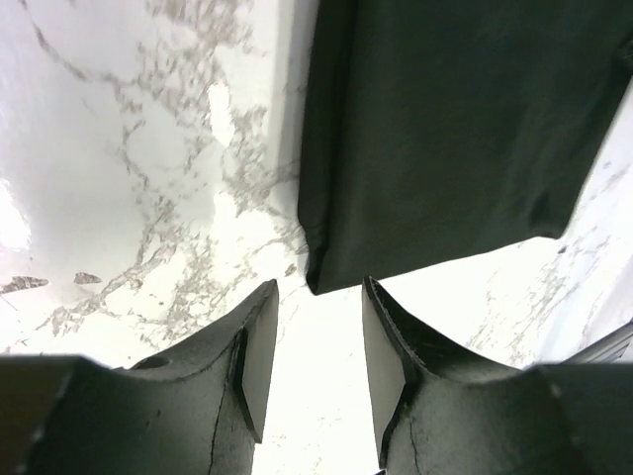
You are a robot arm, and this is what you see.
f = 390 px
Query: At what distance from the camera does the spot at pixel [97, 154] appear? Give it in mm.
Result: 133 millimeters.
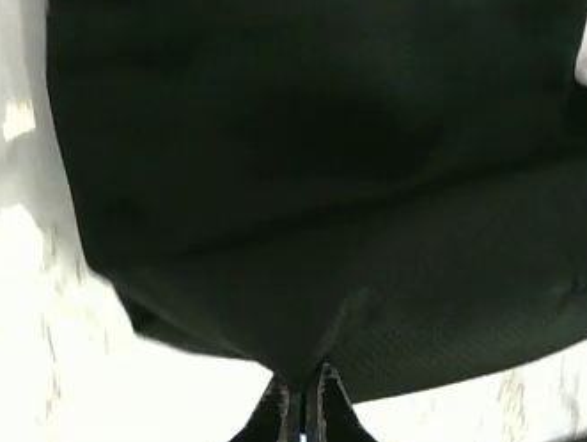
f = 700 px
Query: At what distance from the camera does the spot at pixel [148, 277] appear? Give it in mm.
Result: 217 millimeters.
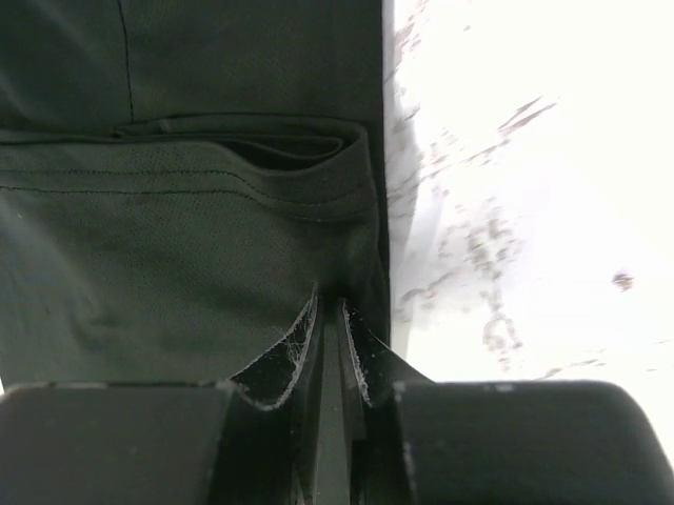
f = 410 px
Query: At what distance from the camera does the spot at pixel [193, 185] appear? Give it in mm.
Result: 154 millimeters.
